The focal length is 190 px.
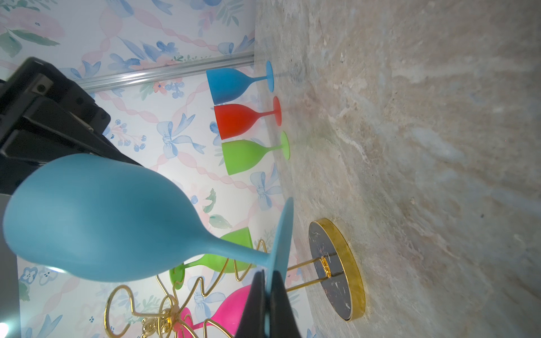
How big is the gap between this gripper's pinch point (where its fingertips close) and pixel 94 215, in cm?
10.9

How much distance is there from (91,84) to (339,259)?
3.203 feet

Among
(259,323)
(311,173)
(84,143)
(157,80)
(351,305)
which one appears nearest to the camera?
(259,323)

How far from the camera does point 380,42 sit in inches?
6.19

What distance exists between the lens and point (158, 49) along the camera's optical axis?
2.183 feet

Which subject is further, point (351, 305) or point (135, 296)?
point (135, 296)

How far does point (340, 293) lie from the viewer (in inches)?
11.78

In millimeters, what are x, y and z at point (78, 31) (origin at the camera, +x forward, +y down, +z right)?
(548, -384, -542)

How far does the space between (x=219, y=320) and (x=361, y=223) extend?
328 mm

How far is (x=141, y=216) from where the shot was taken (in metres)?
0.123

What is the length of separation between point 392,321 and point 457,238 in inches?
5.79

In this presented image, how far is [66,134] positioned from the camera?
14.8 cm

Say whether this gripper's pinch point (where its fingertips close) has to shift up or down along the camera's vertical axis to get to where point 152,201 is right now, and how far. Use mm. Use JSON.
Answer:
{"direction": "up", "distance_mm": 33}

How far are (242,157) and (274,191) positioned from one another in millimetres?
299

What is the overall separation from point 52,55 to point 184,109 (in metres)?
0.394

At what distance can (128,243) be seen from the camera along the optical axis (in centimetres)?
11.8

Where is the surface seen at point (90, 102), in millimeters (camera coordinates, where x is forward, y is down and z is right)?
(190, -67, -177)

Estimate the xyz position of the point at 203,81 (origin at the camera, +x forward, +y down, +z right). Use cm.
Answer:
(78.2, -35.7, -25.7)

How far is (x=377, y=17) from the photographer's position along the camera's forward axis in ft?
0.507

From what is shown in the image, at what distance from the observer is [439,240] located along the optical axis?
5.59 inches

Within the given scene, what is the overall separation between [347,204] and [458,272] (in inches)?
5.29

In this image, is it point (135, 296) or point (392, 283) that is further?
point (135, 296)

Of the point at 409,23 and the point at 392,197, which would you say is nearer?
the point at 409,23

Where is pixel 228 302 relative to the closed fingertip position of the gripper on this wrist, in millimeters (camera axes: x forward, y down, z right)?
(298, 197, -77)

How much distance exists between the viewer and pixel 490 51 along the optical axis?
0.095 meters

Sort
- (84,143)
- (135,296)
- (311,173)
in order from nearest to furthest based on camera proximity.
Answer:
(84,143)
(311,173)
(135,296)

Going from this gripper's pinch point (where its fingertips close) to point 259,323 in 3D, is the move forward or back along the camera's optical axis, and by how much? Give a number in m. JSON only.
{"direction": "back", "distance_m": 0.031}
